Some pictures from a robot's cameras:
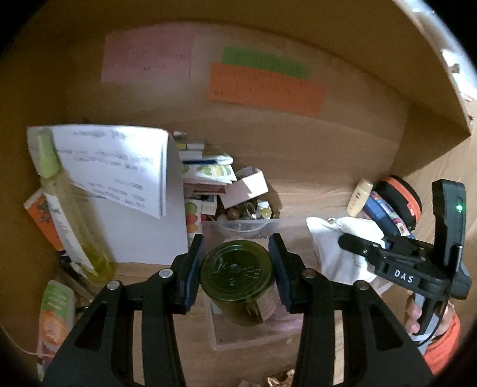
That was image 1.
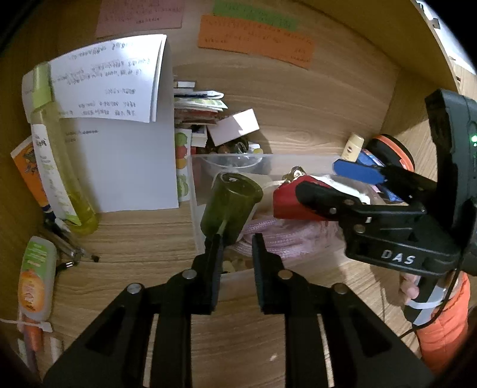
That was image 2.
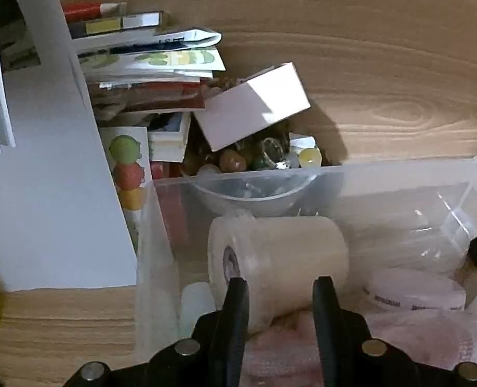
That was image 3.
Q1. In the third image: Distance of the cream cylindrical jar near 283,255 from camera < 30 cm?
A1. yep

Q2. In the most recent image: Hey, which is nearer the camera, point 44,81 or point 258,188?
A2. The nearer one is point 44,81.

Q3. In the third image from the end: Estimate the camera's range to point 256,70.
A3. About 23.6 cm from the camera.

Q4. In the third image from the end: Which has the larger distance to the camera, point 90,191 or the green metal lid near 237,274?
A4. Point 90,191 sits farther back.

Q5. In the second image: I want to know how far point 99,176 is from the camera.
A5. Estimated at 18.5 cm.

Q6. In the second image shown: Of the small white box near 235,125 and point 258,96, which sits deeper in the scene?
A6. Looks like point 258,96.

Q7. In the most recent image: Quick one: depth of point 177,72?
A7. Maybe 14.6 cm.

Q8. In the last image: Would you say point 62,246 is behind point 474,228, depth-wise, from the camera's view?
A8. nope

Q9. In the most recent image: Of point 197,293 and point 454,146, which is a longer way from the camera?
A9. Point 454,146 is more distant.

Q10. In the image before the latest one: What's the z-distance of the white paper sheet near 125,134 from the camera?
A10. I'd estimate 16.5 cm.

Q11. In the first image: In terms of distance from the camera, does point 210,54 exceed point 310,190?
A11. nope

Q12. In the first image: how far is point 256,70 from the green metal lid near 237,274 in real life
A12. Around 27.6 cm, point to point.

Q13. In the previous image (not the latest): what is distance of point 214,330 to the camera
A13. About 13.7 cm.

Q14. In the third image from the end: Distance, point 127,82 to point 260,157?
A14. Straight line: 26.4 cm.

